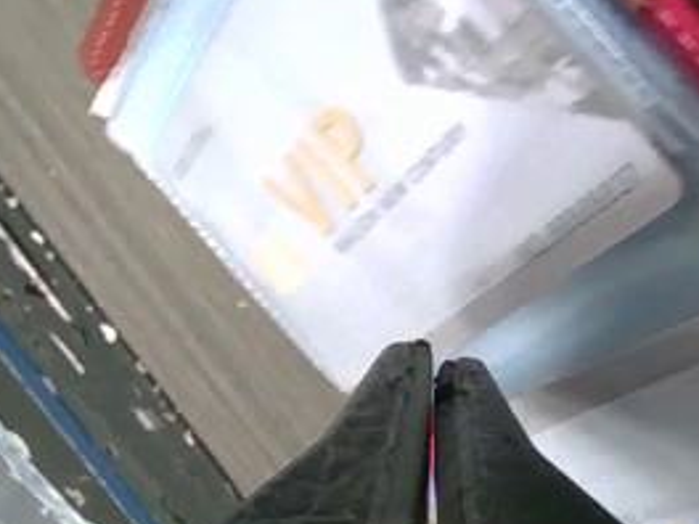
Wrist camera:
Seen from the camera, the spot at pixel (x=101, y=443) lies at a depth of 318mm.
In terms of distance to the camera, between the spot at pixel (x=432, y=258) and the spot at pixel (x=33, y=443) the larger belongs to the spot at pixel (x=33, y=443).
The camera is separated from the spot at pixel (x=403, y=231) by 153mm.
From where the picture was taken, the spot at pixel (x=533, y=72) is about 123mm away.
In camera coordinates, the spot at pixel (x=93, y=445) has a depth of 321mm.
